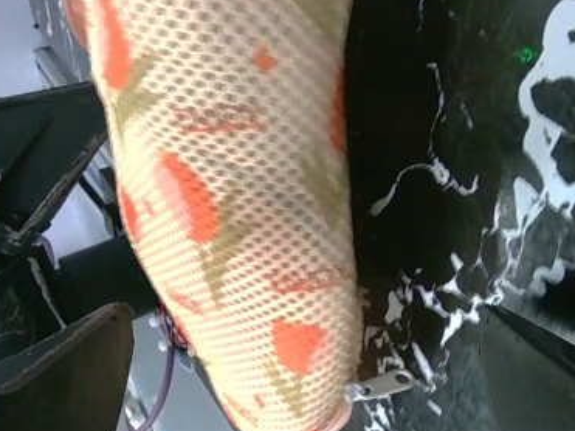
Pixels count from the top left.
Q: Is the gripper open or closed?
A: The gripper is open, with its two fingers spread wide apart.
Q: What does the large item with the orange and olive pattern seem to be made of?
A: It seems to be made of mesh fabric.
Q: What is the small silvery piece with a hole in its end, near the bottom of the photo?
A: A zipper pull
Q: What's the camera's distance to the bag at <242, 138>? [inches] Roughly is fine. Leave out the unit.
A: 6
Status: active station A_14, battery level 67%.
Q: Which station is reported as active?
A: The active station is A_14.
